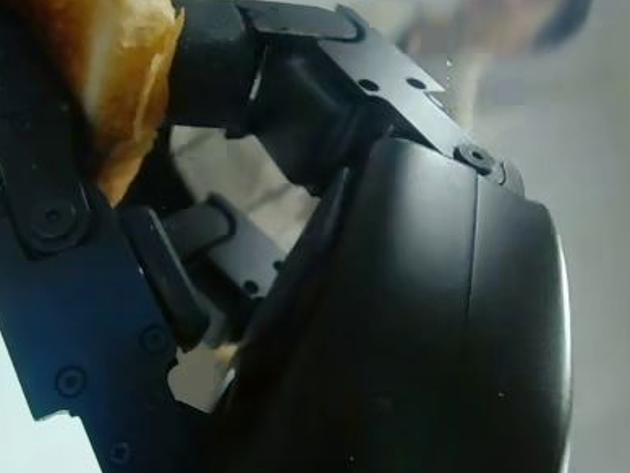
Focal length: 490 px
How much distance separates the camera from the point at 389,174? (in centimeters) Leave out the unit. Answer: 7.5
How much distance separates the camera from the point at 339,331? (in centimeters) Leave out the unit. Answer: 6.1
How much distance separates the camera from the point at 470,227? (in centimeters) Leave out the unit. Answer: 7.6
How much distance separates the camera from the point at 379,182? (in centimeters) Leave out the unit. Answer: 7.4
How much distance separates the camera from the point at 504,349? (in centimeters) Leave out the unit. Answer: 6.7
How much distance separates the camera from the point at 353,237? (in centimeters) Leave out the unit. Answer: 6.9
